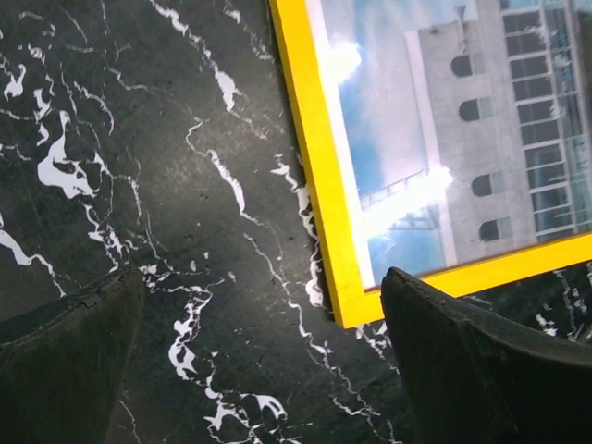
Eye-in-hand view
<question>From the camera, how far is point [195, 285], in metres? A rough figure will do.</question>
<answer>0.28 metres</answer>
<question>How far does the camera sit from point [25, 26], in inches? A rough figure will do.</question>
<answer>10 inches</answer>
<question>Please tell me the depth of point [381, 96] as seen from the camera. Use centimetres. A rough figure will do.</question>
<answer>31 centimetres</answer>
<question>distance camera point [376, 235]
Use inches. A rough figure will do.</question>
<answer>12 inches</answer>
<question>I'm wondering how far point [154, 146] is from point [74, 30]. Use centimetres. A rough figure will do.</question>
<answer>9 centimetres</answer>
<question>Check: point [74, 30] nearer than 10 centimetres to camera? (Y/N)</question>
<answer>N</answer>
